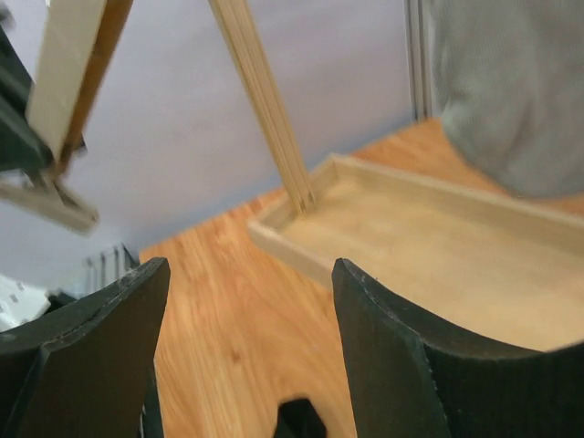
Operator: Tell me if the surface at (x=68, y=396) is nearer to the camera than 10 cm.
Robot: yes
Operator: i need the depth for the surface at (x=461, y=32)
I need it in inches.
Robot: The depth is 8.4 in.
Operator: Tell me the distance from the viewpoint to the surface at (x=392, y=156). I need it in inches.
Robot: Roughly 32.2 in.
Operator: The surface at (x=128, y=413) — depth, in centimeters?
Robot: 10.3 cm from the camera.
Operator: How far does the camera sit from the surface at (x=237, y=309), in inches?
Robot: Estimated at 23.6 in.
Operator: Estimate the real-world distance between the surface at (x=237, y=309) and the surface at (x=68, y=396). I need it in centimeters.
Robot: Looks like 53.9 cm.
